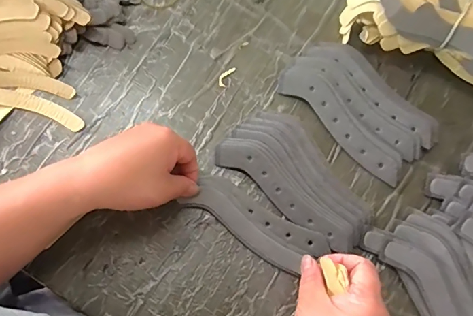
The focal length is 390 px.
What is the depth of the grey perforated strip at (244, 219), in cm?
38.9
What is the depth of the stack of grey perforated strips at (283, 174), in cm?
40.1
